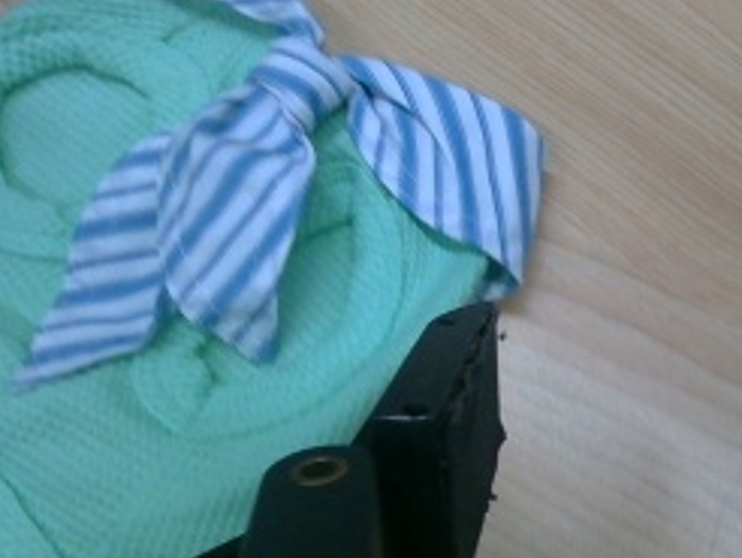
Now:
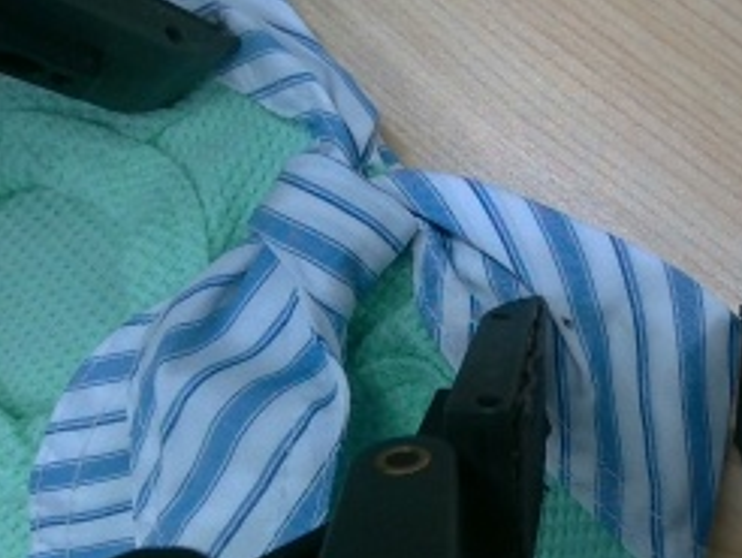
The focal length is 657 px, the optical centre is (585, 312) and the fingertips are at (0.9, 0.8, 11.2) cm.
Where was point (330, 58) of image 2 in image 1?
out of view
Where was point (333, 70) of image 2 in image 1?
[300, 0]
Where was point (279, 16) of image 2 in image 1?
out of view
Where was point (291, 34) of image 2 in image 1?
out of view
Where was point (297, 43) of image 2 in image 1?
out of view
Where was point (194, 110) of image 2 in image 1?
[197, 21]
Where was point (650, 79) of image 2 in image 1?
[499, 35]
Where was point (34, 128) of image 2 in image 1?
[83, 22]
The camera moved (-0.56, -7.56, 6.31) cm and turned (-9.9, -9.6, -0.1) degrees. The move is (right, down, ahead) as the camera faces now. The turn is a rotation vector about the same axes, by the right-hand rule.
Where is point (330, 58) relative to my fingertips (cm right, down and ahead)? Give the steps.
Match in image 1: out of view, so can't triangulate
Depth by eye ≈ 11.9 cm
Right of the camera = (x − centre x) × depth / focal length = (330 − 585) × 11.9 / 657 = -4.6 cm
Down from the camera = (y − centre y) × depth / focal length = (58 − 312) × 11.9 / 657 = -4.6 cm
Offset = (right, down, depth) − fingertips = (-4.6, -4.6, 11.9) − (0.9, 0.8, 11.2) = (-5.5, -5.4, 0.7) cm
Between the fingers? no
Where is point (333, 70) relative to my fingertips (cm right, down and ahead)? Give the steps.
Match in image 1: (300, 0)
Lens distortion: small
Corrected for the turn = (300, 0) rotated by (9.9, 9.6, 0.1) degrees = (402, -129)
Shift in y = -129 − 70 = -199 px
Pixels from centre = -129 − 312 = -441 px
Depth = (focal length × move down − pixels from centre × move ahead) / shift = (657 × (-7.56) − (-441) × 6.31) / (-199) = (-4966.92 − (-2782.71)) / (-199) = -2184.21 / (-199) = 11.0 cm
Right of the camera = (x − centre x) × depth / focal length = (333 − 585) × 11.0 / 657 = -4.2 cm
Down from the camera = (y − centre y) × depth / focal length = (70 − 312) × 11.0 / 657 = -4.1 cm
Offset = (right, down, depth) − fingertips = (-4.2, -4.1, 11.0) − (0.9, 0.8, 11.2) = (-5.1, -4.9, -0.2) cm
Between the fingers? no
